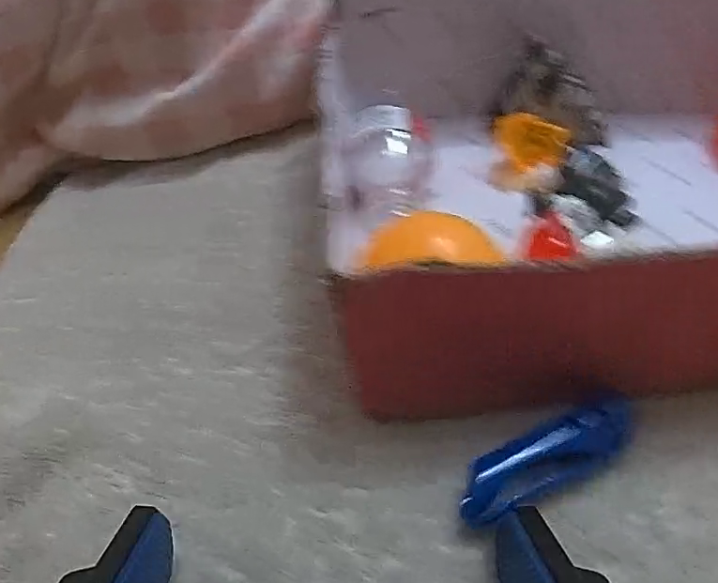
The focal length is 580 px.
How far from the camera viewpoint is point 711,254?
0.343ft

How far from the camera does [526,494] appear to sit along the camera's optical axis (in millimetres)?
120

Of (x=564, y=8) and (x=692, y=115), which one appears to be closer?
(x=564, y=8)

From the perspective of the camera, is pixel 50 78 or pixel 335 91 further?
pixel 50 78

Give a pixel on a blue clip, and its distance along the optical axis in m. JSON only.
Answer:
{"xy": [546, 457], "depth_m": 0.122}

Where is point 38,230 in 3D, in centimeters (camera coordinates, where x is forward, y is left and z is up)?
(23.2, 14.5, 3.1)

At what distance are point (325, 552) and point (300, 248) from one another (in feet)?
0.355

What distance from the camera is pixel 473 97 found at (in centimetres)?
25.1

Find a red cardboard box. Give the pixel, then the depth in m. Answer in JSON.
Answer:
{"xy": [675, 333], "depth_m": 0.121}

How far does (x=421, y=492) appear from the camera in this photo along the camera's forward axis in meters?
0.127

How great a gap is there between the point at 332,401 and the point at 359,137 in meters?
0.093

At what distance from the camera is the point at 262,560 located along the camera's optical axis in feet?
0.384

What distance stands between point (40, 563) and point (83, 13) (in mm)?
234

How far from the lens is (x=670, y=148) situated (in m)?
0.224

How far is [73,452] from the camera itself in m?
0.138

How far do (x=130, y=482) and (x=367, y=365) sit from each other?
0.220 feet

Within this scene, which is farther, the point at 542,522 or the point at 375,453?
the point at 375,453

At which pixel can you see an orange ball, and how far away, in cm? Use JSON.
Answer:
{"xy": [428, 239], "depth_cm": 13.2}

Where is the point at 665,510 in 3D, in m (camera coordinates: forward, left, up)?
(0.115, -0.074, -0.049)

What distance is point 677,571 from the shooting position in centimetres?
10.4
